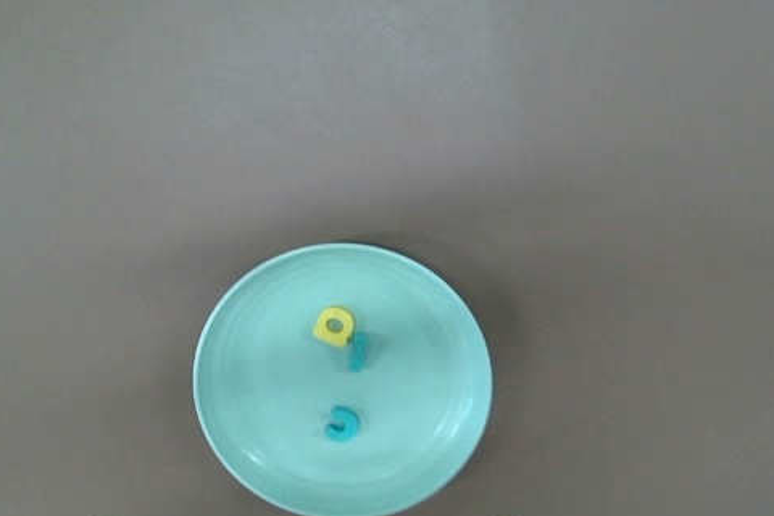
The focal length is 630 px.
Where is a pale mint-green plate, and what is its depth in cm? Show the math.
Pixel: (270, 382)
Edge pixels: (194, 382), (491, 382)
Size in the image = 491 - 194 = 297 px
Physical size ~ 19.3 cm
Depth = focal length * physical size / size in the image = 630 * 19.3 / 297 = 40.9 cm
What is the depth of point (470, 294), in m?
0.415
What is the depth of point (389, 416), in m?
0.434
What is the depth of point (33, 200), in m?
0.404
